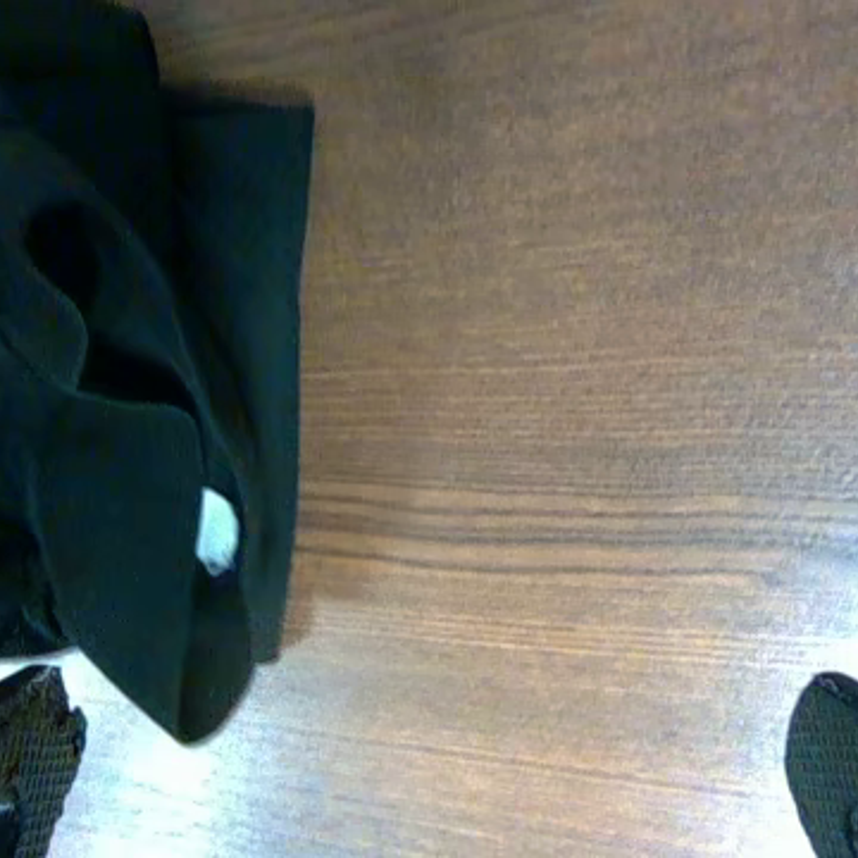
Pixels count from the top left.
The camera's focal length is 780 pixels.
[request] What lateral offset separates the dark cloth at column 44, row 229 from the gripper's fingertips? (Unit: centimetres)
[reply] Left: 10.7 cm.
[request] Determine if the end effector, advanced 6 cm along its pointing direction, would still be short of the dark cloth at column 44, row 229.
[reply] Yep.
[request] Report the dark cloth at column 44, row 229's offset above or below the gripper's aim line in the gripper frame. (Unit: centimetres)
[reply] Up: 3.2 cm.
